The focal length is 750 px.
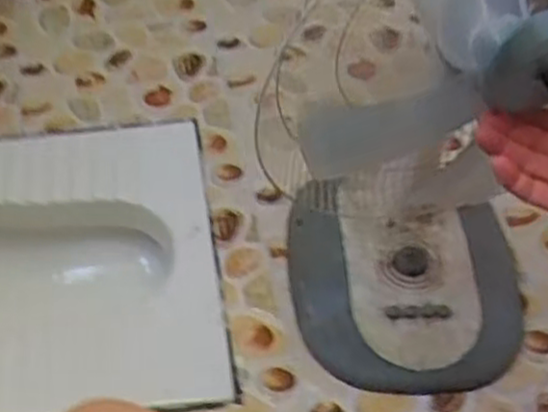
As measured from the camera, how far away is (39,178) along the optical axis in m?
1.091

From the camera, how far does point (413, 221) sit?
0.877 meters

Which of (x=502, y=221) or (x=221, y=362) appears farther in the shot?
(x=502, y=221)

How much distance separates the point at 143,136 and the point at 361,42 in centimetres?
33.0

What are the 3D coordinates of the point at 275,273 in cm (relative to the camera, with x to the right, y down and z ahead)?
(0.1, 8.1, 90.7)

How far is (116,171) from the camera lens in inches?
43.21

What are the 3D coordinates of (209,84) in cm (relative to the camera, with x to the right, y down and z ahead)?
(-9.6, -17.7, 109.9)

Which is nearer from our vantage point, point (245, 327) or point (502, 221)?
point (245, 327)

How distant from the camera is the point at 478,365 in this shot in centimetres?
83.3

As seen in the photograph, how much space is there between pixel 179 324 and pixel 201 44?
1.598ft

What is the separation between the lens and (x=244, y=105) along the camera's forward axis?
3.516 ft

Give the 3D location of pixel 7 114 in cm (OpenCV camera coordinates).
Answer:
(-39.4, -13.6, 106.9)

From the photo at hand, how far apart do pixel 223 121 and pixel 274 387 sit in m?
0.397

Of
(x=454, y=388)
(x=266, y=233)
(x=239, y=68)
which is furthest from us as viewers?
(x=239, y=68)

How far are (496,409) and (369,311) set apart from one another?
0.166 metres

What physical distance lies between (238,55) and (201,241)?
359 millimetres

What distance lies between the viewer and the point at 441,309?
0.835 meters

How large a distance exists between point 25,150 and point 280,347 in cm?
48.6

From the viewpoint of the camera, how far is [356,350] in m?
0.818

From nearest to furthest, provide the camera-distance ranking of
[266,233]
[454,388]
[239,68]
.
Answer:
[454,388] < [266,233] < [239,68]

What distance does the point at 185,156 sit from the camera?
1092 mm

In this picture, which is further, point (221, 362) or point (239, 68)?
point (239, 68)

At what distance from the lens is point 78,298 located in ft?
2.968
